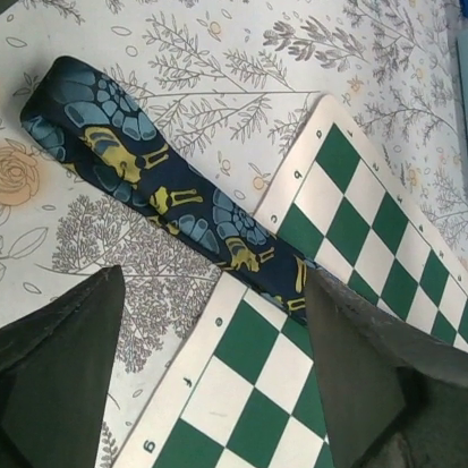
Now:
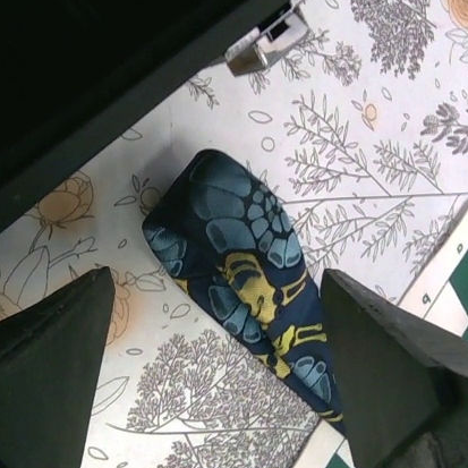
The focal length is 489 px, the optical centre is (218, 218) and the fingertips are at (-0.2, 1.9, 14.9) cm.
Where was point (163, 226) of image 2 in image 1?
[39, 116]
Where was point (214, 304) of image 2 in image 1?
[102, 179]
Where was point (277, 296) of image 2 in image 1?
[138, 161]
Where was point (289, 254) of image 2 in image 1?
[144, 130]
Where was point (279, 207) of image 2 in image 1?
[123, 92]
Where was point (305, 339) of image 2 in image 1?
[182, 201]
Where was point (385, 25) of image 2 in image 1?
out of view
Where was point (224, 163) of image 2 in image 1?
[73, 63]
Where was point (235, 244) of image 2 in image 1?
[90, 120]
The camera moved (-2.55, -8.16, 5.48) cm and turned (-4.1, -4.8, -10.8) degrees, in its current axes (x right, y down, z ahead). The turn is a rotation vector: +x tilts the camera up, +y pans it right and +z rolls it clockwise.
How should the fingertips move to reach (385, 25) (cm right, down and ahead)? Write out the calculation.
Same point in image 1: out of view, so can't triangulate
Depth ≈ 22.7 cm
Right of the camera = (x - centre x) · depth / focal length = (385 - 218) · 22.7 / 489 = 7.8 cm
Down from the camera = (y - centre y) · depth / focal length = (25 - 218) · 22.7 / 489 = -9.0 cm
From the fingertips = (right, down, depth) - fingertips = (7.8, -9.0, 22.7) - (-0.2, 1.9, 14.9) = (8.0, -10.9, 7.8) cm
Would closing now pinch that exact spot? no
